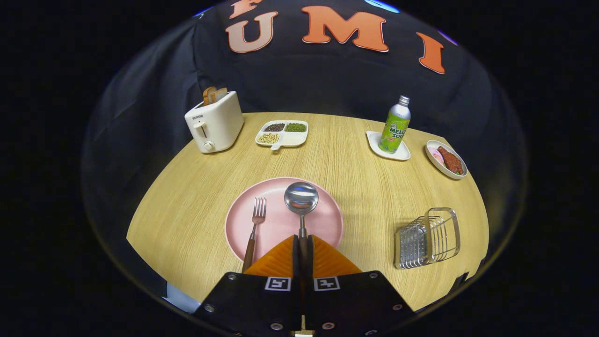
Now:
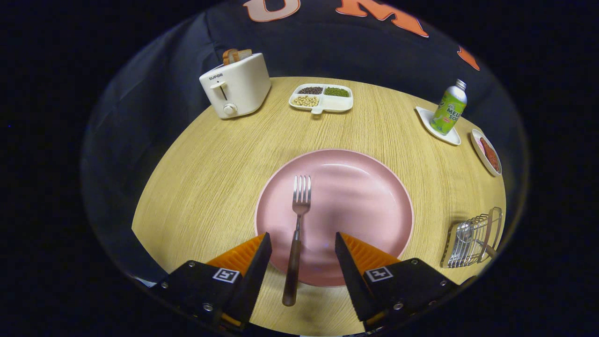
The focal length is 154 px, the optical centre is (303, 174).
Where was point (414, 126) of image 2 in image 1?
[361, 150]
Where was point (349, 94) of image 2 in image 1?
[305, 129]
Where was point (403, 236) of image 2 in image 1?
[336, 240]
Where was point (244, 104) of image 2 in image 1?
[221, 142]
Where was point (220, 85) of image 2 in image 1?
[201, 125]
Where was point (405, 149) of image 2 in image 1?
[347, 171]
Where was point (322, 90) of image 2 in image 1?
[284, 126]
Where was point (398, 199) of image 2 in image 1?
[331, 213]
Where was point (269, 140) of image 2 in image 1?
[238, 171]
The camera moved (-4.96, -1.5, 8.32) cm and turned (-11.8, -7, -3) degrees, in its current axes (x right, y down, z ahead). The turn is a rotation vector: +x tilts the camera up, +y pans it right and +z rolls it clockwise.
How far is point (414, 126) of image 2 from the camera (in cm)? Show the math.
In image 1: (361, 150)
Lens distortion: too large to triangulate
Depth by eye ≈ 28.6 cm
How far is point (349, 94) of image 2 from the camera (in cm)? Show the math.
In image 1: (305, 129)
Lens distortion: too large to triangulate
Depth by eye ≈ 35.3 cm
